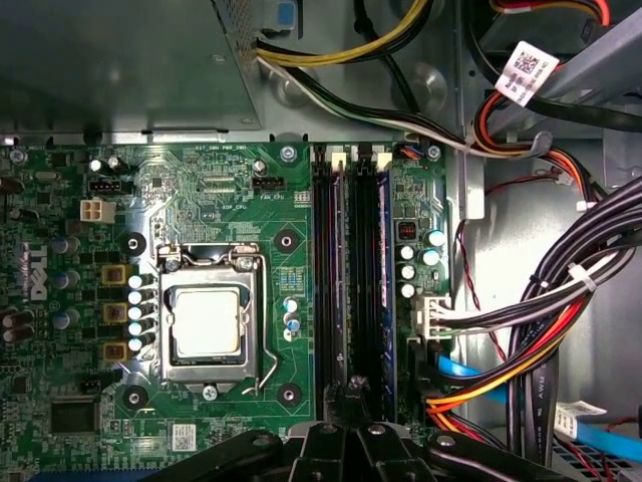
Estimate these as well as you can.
(1) Distance of the spot at x=518, y=372 from camera < 20 centimeters?
Solution: Yep
(2) Are the camera and the spot at x=274, y=130 less than 8 centimeters apart?
Solution: Nope
(3) From the camera, how far is the spot at x=18, y=386? Reply in plain English.
Solution: The estimated depth of the spot at x=18, y=386 from the camera is 19.0 centimeters.
(4) Estimate the distance that separates the spot at x=18, y=386 and the spot at x=257, y=175. Reply in plain English.
Solution: The spot at x=257, y=175 lies at a distance from the spot at x=18, y=386 of about 15.4 centimeters.
(5) Give the depth of the spot at x=208, y=402 relative to the camera. Reply in plain English.
Solution: The camera's distance to the spot at x=208, y=402 comes out to 19.3 centimeters.
